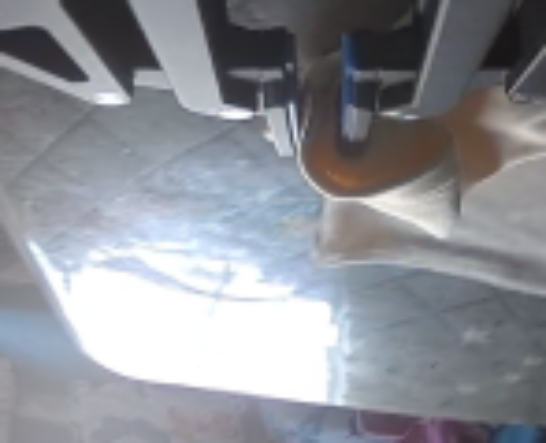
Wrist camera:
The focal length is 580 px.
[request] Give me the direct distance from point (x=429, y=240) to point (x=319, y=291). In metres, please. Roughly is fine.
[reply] Point (x=319, y=291) lies at a distance from point (x=429, y=240) of about 0.11 meters.
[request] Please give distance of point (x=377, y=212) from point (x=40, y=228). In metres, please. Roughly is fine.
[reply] The segment joining point (x=377, y=212) and point (x=40, y=228) has a length of 0.23 meters.
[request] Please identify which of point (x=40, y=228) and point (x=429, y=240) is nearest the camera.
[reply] Of point (x=429, y=240) and point (x=40, y=228), the one nearer the lens is point (x=429, y=240).
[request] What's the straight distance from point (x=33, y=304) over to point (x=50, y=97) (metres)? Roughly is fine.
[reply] The distance separating point (x=33, y=304) and point (x=50, y=97) is roughly 1.24 meters.
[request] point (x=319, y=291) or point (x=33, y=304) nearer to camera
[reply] Comparing how far point (x=319, y=291) and point (x=33, y=304) are from the camera, the nearer is point (x=319, y=291).
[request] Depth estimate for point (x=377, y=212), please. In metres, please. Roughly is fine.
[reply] In camera coordinates, point (x=377, y=212) has a depth of 0.31 meters.
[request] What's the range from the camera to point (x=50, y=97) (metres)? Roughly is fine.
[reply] From where the picture was taken, point (x=50, y=97) is about 0.28 meters away.
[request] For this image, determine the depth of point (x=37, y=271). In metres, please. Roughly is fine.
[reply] Measured from the camera, point (x=37, y=271) is 0.44 meters away.
